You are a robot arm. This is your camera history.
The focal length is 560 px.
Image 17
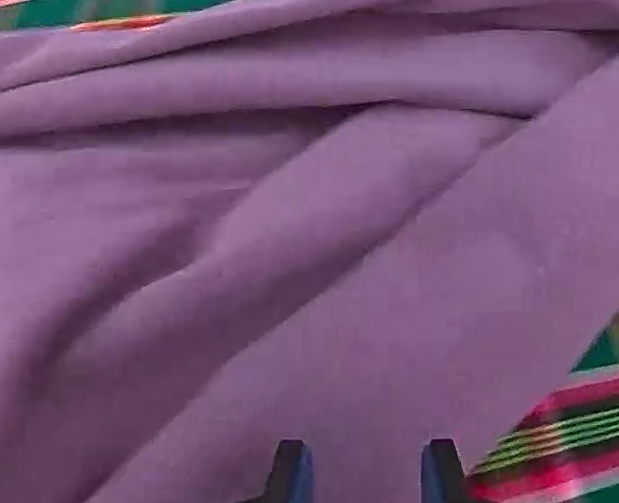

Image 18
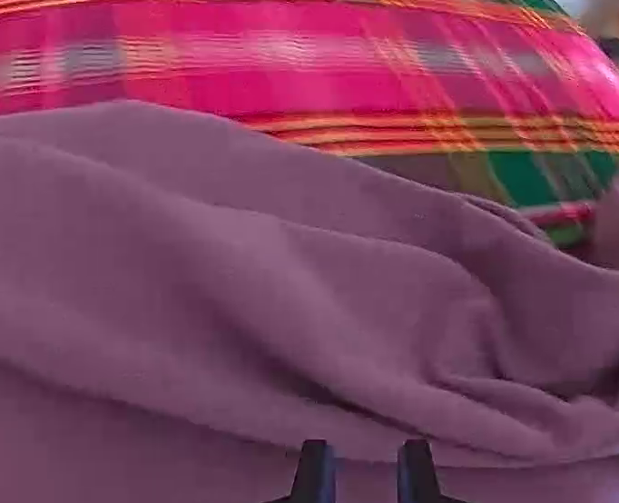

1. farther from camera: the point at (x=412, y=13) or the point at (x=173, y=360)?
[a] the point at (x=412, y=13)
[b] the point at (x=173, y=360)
a
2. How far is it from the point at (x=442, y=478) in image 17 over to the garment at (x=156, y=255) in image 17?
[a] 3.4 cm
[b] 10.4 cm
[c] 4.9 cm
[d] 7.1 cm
b
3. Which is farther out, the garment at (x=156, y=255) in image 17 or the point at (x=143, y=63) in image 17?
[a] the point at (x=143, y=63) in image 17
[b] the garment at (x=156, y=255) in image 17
a
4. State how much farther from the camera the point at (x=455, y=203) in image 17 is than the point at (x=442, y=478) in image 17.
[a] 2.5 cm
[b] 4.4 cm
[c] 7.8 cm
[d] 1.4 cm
c
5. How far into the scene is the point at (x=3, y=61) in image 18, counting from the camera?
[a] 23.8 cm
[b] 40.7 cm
a
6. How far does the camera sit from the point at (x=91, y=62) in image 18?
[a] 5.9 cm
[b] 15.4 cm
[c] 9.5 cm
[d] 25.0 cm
d
